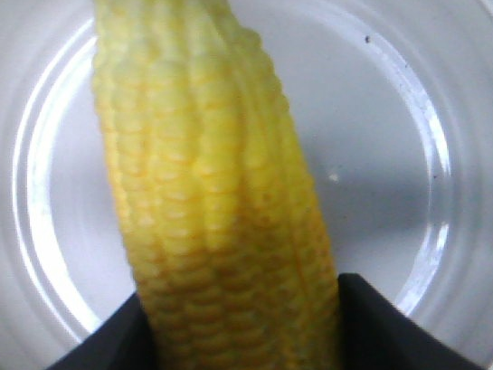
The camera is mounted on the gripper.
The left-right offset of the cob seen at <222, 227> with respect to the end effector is 6mm left.
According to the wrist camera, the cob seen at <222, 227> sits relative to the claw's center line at 35mm up.
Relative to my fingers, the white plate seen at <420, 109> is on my right.
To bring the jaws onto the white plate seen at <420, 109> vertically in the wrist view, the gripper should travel 44mm up.
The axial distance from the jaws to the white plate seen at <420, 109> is 47mm.
